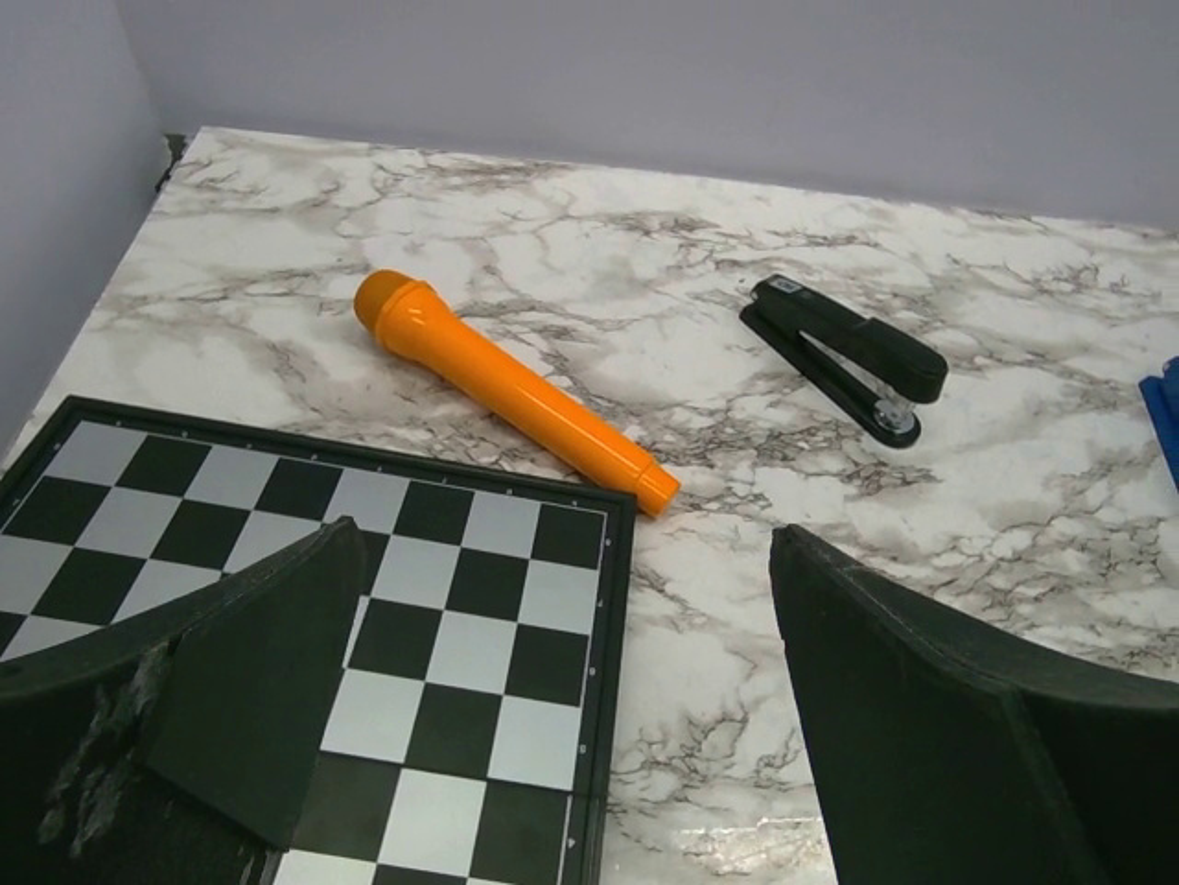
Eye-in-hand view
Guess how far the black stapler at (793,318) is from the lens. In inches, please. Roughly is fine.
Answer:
20 inches
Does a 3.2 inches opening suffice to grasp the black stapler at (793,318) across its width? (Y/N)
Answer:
Y
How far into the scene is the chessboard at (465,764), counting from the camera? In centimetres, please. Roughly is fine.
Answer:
30 centimetres
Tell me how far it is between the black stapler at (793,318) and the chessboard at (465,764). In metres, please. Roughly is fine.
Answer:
0.35 metres
